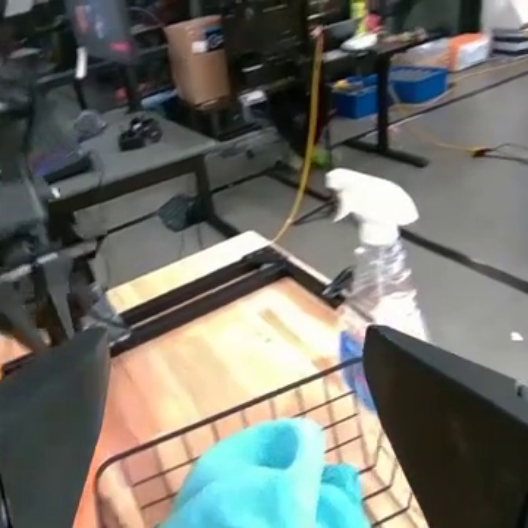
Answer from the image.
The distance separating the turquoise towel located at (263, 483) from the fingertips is twelve inches.
